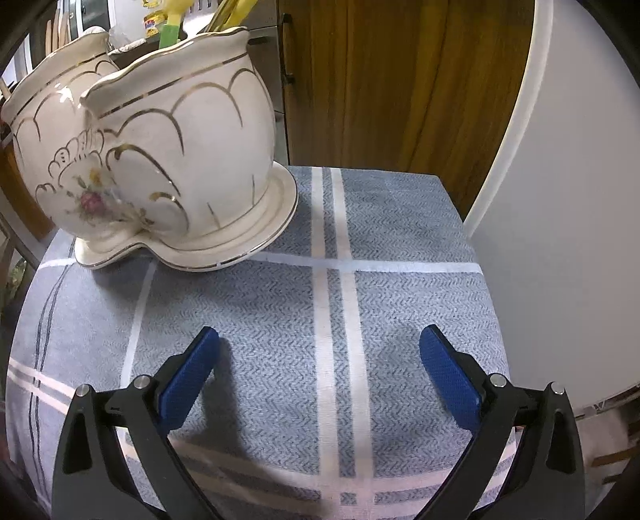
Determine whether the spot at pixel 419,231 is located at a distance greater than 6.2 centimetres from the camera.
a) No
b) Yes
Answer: b
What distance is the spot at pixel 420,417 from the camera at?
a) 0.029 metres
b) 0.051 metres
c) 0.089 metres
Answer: c
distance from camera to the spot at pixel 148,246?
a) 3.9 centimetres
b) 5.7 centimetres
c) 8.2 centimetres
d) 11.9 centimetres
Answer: d
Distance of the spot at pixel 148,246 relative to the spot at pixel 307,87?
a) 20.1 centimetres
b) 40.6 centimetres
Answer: b
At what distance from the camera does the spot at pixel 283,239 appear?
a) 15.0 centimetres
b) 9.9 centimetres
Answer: a
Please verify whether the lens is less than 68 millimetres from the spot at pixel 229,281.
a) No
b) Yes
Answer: a
